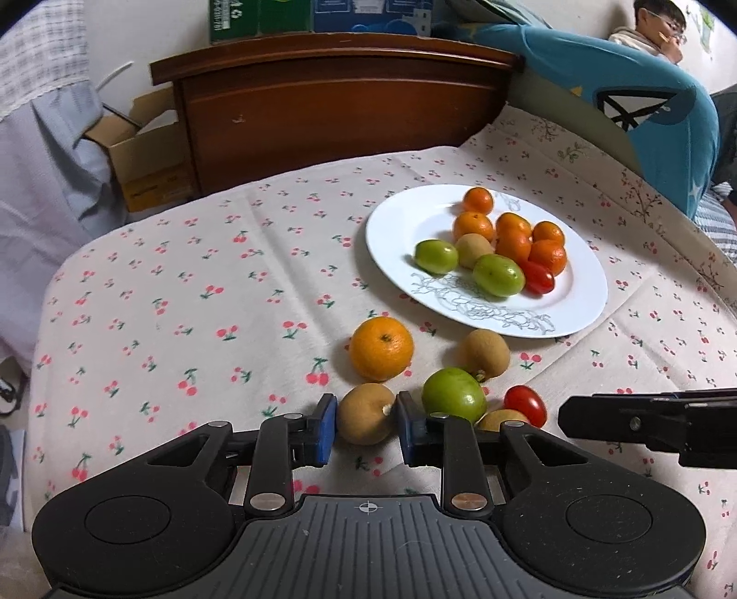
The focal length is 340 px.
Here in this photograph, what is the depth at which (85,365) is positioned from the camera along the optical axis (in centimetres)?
17.4

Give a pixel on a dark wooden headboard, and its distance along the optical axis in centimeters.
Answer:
(332, 105), 36.2 centimeters

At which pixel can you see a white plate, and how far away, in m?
[400,231], 0.271 m

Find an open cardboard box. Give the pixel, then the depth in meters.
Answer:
[138,161], 0.402 meters

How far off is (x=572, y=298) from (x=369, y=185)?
23.0cm

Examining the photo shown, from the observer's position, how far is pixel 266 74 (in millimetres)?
304

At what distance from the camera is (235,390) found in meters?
0.176

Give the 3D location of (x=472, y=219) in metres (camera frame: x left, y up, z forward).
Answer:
(-0.080, 0.077, 0.253)

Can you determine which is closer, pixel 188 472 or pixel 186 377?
pixel 188 472

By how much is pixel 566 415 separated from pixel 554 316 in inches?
3.96

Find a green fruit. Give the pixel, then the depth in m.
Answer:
(454, 396), 0.146 m

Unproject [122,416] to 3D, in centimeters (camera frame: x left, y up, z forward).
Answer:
(14.3, -5.7, 15.6)

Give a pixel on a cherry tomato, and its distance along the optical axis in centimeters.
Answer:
(525,406), 15.7 centimeters

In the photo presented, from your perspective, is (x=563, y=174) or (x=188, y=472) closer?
(x=188, y=472)

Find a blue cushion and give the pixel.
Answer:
[621,105]

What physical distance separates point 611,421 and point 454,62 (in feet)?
1.498

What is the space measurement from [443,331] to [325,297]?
0.263 feet

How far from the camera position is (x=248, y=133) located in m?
0.352

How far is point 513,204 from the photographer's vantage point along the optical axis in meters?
0.316

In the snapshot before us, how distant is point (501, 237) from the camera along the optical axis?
0.244 m

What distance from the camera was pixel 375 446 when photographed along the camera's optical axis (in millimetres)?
159

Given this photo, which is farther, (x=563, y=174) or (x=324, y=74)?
(x=563, y=174)

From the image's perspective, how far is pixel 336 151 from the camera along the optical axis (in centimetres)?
41.0
